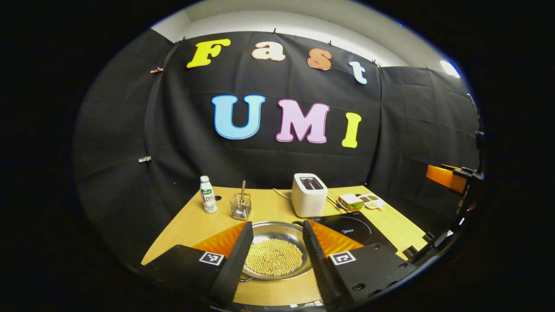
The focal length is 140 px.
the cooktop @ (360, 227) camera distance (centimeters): 41.0
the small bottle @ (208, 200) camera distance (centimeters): 52.3
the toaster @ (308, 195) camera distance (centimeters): 53.7
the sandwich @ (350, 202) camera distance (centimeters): 60.9
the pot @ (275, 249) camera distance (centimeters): 38.5
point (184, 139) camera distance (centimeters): 72.7
